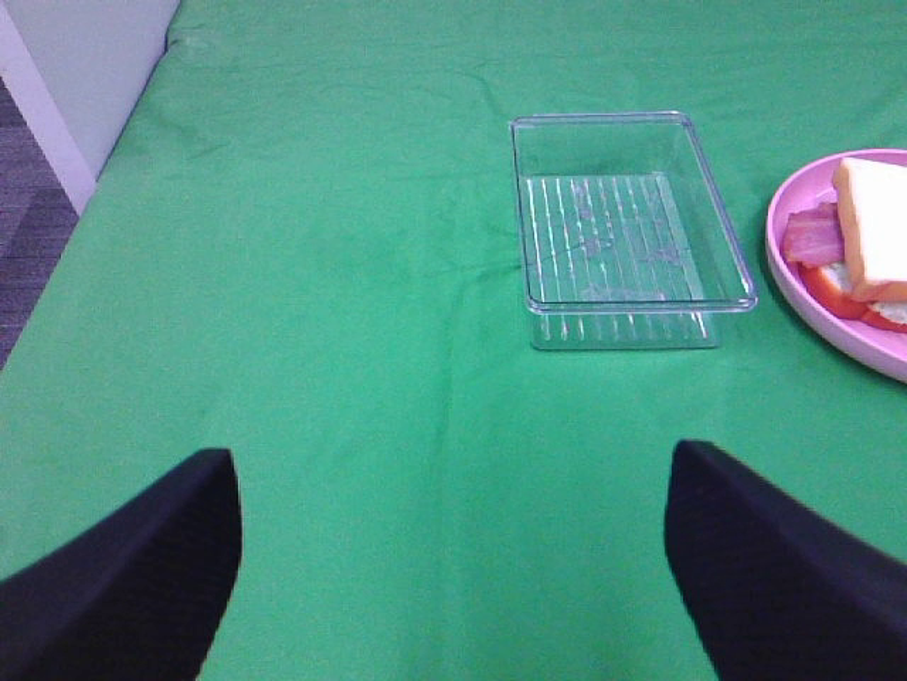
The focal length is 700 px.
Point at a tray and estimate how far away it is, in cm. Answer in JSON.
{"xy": [624, 227], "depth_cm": 51.5}
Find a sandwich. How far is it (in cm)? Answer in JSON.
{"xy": [872, 241], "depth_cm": 42.7}
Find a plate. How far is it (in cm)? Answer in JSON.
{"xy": [794, 284], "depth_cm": 43.7}
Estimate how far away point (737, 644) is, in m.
0.097
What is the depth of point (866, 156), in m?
0.514
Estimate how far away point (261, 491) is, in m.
0.383
